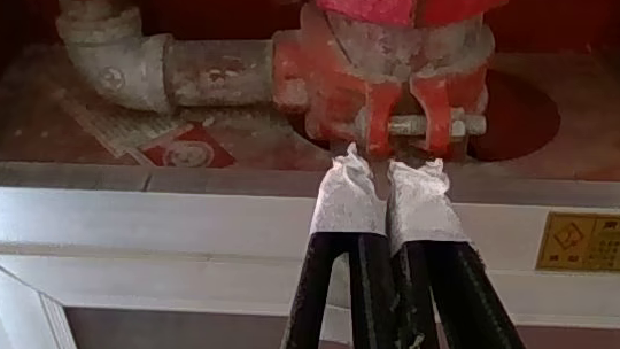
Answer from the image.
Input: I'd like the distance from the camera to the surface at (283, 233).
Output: 13.6 in
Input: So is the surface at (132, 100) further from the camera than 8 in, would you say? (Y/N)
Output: Y
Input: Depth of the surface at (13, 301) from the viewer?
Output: 15.4 in
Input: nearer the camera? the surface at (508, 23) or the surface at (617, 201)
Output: The surface at (617, 201)
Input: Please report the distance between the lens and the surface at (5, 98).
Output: 16.0 in
